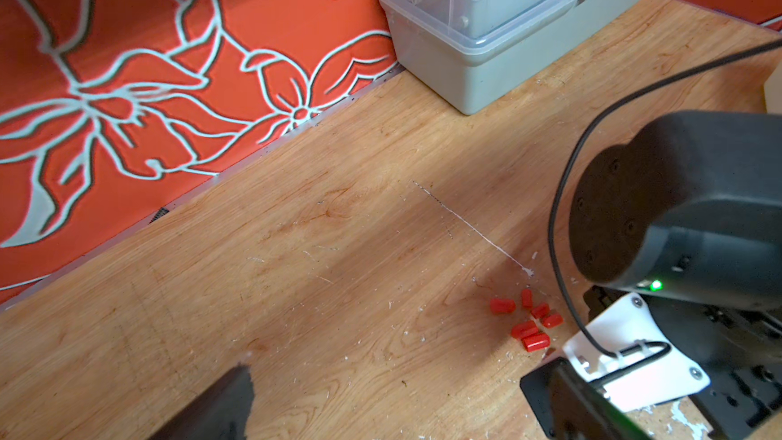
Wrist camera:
[request] Needed: the hand-frame displacement taking the fingertips to the storage box at (487, 12).
[reply] right by 101 mm, then up by 118 mm, then forward by 319 mm
